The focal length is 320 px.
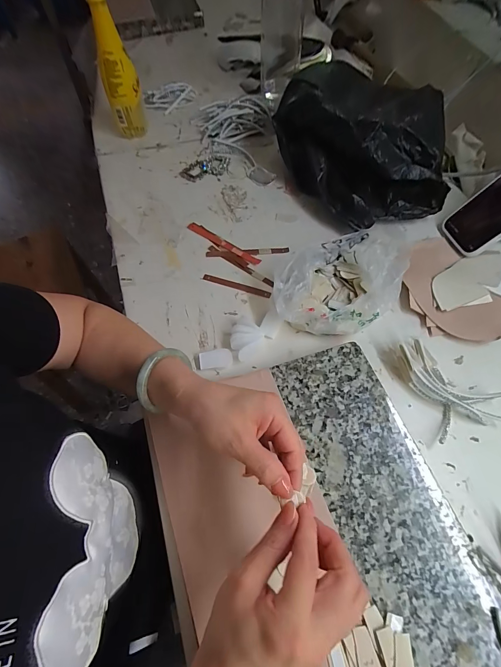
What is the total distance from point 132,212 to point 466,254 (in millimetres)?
559

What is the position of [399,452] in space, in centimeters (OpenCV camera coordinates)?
(16.4, 13.4, 35.0)

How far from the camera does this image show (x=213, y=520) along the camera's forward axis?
12.22 inches

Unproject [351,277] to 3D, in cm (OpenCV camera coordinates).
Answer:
(14.7, -7.8, 48.3)

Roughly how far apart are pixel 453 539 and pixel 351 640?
138mm

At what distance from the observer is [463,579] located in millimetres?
291

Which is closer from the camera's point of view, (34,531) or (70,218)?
(34,531)

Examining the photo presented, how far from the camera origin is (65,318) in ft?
1.143

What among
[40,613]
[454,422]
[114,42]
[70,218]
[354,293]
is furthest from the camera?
[70,218]

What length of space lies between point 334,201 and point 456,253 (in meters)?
0.211

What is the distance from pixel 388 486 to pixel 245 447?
0.194 meters

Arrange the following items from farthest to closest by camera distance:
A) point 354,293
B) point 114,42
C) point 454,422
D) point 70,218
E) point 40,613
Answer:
point 70,218 > point 114,42 > point 354,293 > point 454,422 > point 40,613

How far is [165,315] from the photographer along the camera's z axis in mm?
472

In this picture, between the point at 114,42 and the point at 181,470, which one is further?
the point at 114,42

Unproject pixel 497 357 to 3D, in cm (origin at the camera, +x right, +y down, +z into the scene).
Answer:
(32.4, 3.5, 43.2)

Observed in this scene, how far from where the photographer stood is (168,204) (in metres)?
0.596

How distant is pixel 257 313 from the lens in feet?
1.544

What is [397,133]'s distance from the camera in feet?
1.768

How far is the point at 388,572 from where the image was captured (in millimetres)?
293

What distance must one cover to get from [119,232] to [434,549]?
0.620 metres

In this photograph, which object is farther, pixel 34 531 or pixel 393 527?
pixel 393 527

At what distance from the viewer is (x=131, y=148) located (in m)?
0.689

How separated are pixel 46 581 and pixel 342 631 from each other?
0.191 m
